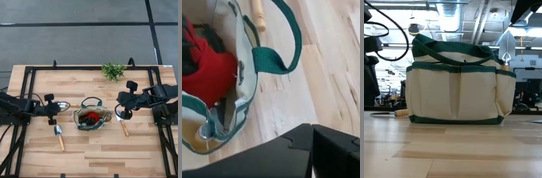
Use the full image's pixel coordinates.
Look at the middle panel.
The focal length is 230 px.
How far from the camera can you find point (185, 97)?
208 mm

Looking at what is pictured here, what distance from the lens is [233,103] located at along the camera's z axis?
342 millimetres

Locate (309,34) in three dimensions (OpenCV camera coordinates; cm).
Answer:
(7.3, -10.2, 43.0)

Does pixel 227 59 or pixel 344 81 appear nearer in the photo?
pixel 227 59

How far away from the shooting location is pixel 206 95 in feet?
0.979

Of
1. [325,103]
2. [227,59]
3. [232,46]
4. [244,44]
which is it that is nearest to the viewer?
[244,44]

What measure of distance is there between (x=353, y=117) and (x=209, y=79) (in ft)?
0.811

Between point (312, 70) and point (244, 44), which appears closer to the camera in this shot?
point (244, 44)

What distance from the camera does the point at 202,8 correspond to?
0.322 metres

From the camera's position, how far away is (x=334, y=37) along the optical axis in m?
0.439

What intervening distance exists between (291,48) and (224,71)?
15.6 cm

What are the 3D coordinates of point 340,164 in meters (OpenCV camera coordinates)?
(0.021, 0.023, 0.068)

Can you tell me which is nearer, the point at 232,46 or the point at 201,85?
the point at 201,85

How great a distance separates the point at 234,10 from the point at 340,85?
0.232 meters

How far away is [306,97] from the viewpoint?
0.384m

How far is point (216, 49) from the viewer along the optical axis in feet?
1.190

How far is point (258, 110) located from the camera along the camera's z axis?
361 millimetres

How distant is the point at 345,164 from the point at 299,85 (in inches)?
12.85

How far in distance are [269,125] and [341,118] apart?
12.5 centimetres

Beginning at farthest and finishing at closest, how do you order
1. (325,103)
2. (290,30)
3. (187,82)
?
1. (290,30)
2. (325,103)
3. (187,82)

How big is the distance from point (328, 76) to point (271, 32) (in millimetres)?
128

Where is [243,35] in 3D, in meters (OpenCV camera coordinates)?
(-0.028, -0.055, 0.244)

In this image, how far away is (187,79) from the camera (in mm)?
276
